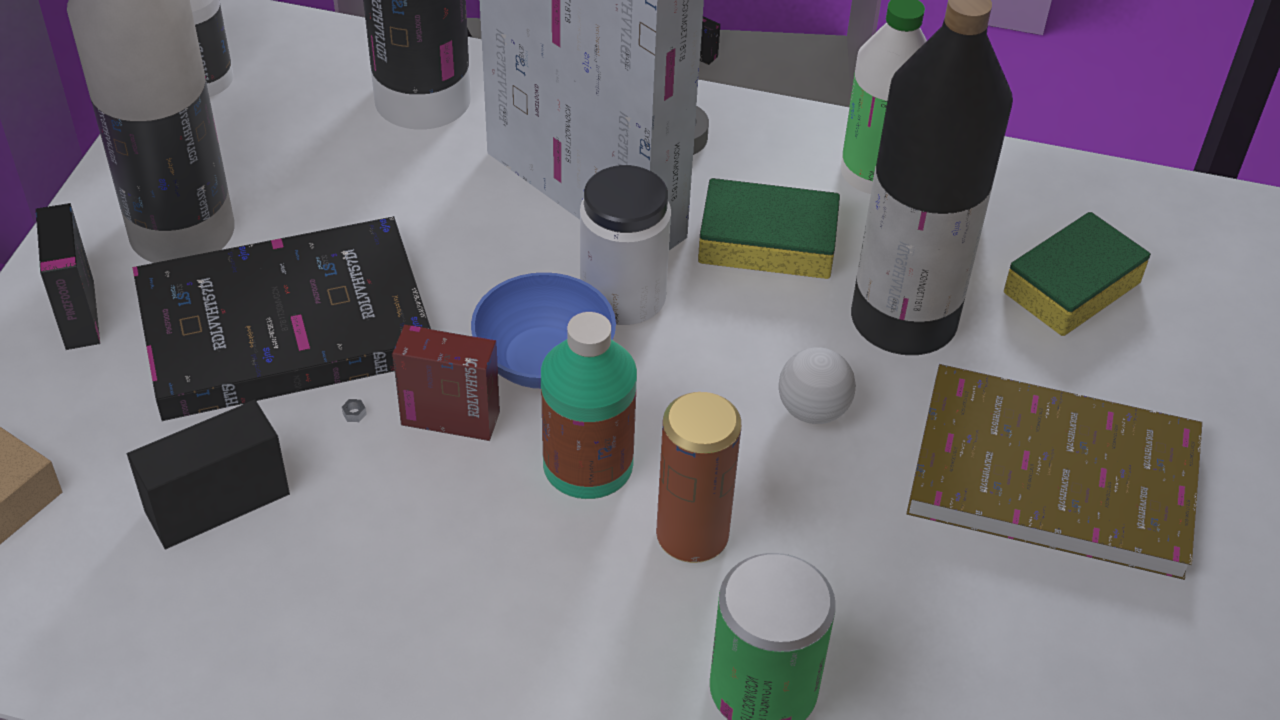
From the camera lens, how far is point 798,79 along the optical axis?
3.08 meters

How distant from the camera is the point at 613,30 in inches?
50.53

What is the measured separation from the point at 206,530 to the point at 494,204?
0.40m

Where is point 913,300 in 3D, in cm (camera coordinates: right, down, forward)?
(21.1, -4.6, 132.3)

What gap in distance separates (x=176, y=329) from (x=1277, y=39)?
71.16 inches

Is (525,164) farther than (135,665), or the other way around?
(525,164)

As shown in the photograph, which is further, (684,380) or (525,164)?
(525,164)

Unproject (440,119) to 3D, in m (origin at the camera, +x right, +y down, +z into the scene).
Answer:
(-0.179, -0.215, 1.533)

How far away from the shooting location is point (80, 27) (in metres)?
1.25

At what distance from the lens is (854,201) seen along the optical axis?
4.885 ft

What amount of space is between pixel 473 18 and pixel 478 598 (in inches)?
84.11

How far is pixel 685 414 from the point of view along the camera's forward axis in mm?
1146

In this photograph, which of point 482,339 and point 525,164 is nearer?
point 482,339

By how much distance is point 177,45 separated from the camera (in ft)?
4.17

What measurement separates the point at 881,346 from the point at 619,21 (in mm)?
334

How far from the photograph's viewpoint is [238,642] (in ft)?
3.85

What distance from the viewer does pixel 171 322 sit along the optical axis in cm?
133.6
